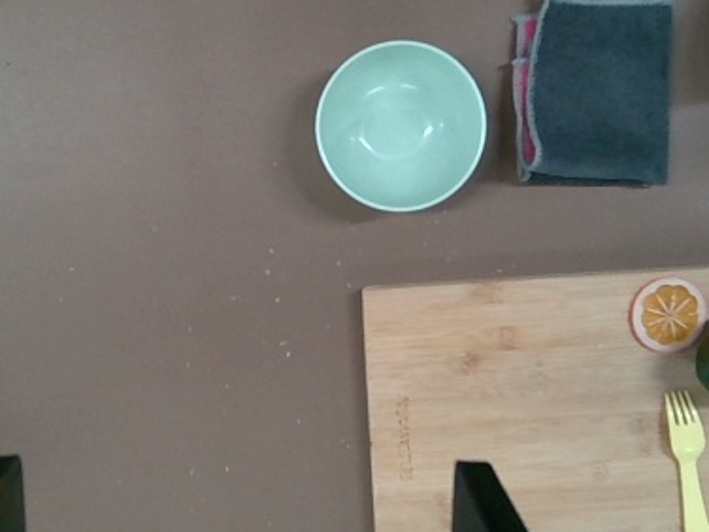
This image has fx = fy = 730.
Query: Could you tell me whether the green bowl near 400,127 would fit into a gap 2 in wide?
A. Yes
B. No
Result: B
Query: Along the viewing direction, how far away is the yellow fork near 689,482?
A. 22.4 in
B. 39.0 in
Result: A
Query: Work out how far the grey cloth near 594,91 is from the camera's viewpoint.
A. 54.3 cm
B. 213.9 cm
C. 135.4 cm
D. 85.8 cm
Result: A
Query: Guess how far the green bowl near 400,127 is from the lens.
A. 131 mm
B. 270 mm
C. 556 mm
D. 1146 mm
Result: C
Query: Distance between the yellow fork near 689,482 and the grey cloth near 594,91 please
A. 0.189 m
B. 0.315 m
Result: B
